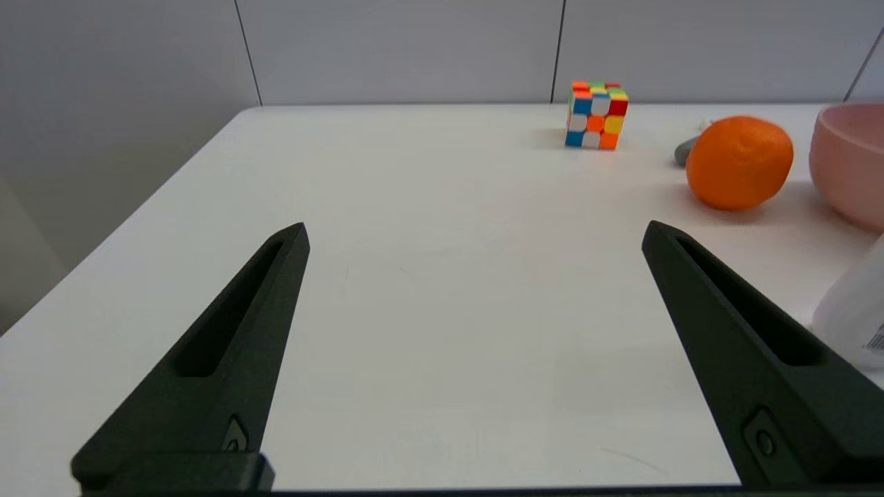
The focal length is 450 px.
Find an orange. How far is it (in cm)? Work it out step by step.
Location: (740, 161)
Opposite edges: (718, 119), (760, 204)
Size in the image = sqrt((760 - 718)^2 + (204 - 119)^2) = 95 px
Actual size ≈ 7.8 cm
Depth = focal length * actual size / size in the image = 450 * 7.8 / 95 = 36.9 cm
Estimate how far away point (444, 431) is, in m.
0.225
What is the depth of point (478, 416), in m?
0.232
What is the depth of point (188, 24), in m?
0.552
